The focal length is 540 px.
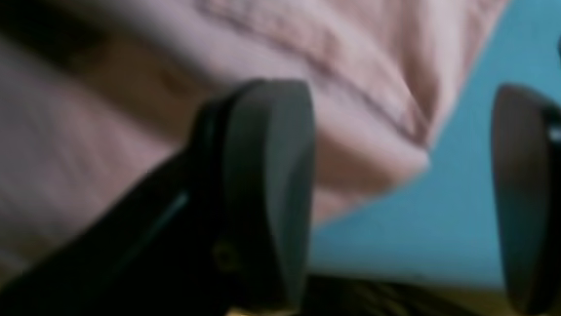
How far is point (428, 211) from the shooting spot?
240mm

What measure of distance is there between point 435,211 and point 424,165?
0.028m

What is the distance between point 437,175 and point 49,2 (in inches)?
6.41

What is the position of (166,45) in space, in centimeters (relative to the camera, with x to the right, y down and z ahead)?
(-3.5, -3.6, 18.5)

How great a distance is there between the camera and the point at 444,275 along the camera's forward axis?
0.249 m

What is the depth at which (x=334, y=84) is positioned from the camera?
0.209 m

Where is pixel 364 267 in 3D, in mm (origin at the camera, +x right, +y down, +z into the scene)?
(37, 47, 230)

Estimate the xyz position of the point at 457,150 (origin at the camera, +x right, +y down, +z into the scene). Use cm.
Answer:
(8.4, -0.3, 24.5)

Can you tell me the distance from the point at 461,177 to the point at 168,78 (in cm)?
14.0

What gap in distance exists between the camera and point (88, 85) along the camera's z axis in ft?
0.607

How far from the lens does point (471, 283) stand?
0.847 feet

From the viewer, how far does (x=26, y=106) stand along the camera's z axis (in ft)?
0.591

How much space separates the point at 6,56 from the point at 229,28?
0.065m

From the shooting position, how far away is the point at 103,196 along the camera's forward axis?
0.614 ft

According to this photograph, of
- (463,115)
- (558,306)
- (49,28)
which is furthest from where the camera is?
(463,115)

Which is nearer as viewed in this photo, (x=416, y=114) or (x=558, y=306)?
(x=558, y=306)

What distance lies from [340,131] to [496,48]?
103 millimetres

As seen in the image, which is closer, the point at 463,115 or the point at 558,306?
the point at 558,306

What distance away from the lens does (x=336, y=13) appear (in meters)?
0.207

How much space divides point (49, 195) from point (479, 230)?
0.184 meters

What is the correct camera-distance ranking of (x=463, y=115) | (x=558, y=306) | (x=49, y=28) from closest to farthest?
(x=558, y=306)
(x=49, y=28)
(x=463, y=115)

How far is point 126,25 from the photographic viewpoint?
18.1 cm
